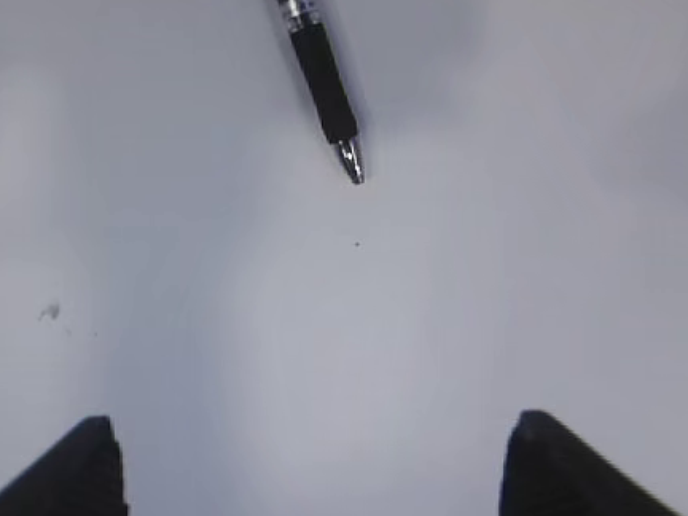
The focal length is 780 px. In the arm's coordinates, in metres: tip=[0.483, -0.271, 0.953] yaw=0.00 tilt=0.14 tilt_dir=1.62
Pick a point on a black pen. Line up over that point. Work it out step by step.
Black pen: pixel (308, 35)
Going straight down, the gripper lands at: (303, 216)
Error right in the image ≈ 0.002 m
Error up in the image ≈ 0.061 m
Image right, in the arm's axes = (cos(yaw), sin(yaw)) = (cos(0.00), sin(0.00)) = (1.000, 0.000)
Image up, in the arm's axes = (-sin(yaw), cos(yaw)) = (0.000, 1.000)
Move = error right * image right + error up * image up = 0.002 * (1.000, 0.000) + 0.061 * (0.000, 1.000) = (0.002, 0.061) m
Target = tip + move = (0.483, -0.271) + (0.002, 0.061) = (0.485, -0.210) m
Distance to move = sqrt(0.002^2 + 0.061^2) = 0.061 m
Lined up before moving (within 0.02 m)? 0.061 >= 0.02, so no
